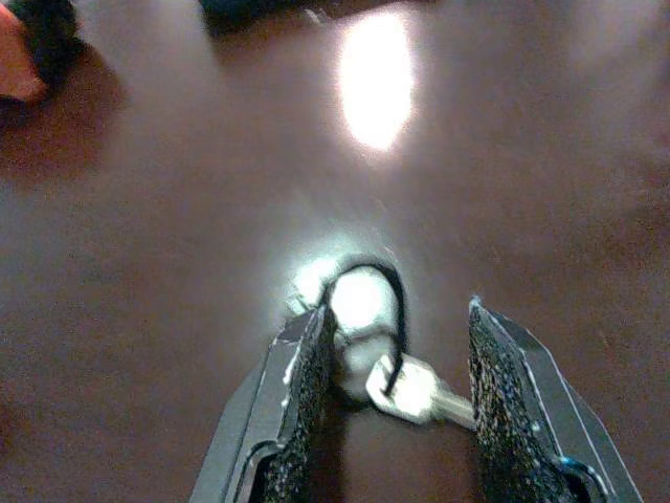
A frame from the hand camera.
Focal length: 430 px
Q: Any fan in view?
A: no
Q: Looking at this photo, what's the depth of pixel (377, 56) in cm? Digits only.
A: 23.5
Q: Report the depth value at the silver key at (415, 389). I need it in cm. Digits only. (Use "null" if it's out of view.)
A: 12.3
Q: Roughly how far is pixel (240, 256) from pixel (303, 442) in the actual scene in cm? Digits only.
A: 8.8
